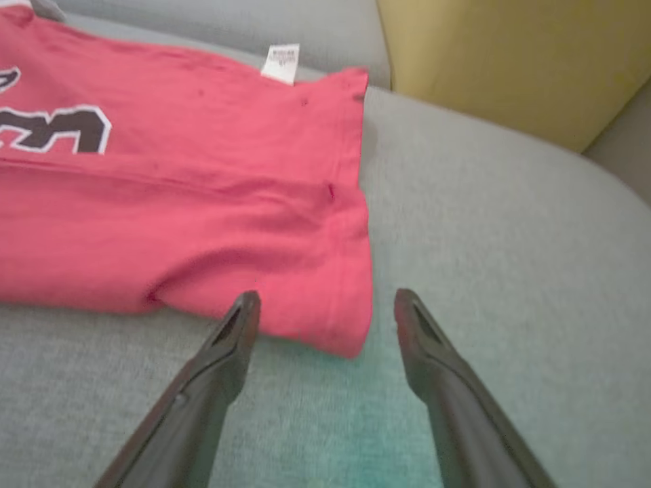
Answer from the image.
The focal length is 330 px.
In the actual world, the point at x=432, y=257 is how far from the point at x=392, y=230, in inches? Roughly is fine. 1 inch
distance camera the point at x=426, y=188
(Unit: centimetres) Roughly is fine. 25 centimetres
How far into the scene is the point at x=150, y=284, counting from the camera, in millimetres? 130 millimetres
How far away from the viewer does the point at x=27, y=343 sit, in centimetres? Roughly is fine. 12 centimetres
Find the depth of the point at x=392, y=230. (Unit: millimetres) 213 millimetres
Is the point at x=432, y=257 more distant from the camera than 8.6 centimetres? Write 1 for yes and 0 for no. 1
